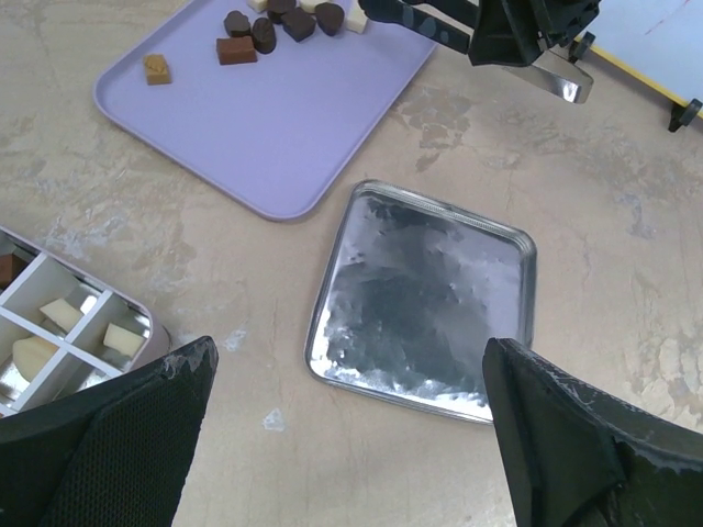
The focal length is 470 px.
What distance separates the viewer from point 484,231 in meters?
0.44

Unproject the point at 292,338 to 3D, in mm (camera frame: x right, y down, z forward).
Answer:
(-46, 60, 382)

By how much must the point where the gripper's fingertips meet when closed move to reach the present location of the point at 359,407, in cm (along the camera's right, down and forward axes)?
(0.4, 8.7, 22.2)

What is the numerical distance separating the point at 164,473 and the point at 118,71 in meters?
0.42

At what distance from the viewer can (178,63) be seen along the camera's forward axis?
17.99 inches

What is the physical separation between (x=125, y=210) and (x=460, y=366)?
305 millimetres

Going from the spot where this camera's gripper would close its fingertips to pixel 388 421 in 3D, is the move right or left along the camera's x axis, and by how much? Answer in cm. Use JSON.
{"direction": "right", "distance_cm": 2.7}

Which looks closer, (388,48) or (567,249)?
(567,249)

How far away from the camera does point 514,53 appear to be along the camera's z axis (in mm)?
364

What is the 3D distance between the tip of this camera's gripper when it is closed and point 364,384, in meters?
0.24

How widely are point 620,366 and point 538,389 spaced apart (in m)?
0.38

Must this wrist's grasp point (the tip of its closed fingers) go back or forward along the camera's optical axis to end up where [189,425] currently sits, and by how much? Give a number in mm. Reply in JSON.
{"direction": "back", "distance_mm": 18}

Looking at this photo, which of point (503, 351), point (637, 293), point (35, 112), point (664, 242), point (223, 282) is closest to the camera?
point (503, 351)

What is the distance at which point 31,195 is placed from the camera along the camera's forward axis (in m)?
0.39

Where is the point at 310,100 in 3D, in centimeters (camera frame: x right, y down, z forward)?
(-3.9, -16.0, 46.7)

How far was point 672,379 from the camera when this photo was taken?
1.396 feet

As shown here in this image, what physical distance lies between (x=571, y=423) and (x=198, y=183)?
0.38 meters

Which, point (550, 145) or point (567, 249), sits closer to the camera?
point (567, 249)

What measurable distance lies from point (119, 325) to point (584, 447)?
33.0cm

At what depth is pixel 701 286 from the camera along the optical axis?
1.545ft

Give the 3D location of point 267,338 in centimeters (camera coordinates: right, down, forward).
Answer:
(-6.6, 6.0, 37.9)

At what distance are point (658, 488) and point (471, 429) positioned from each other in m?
0.34

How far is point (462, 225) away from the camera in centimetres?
44.2

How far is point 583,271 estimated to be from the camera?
1.484 ft

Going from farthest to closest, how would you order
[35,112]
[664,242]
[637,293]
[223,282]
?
[664,242]
[637,293]
[35,112]
[223,282]

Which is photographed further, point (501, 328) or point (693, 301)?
point (693, 301)

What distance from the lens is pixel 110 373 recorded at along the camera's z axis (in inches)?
11.92
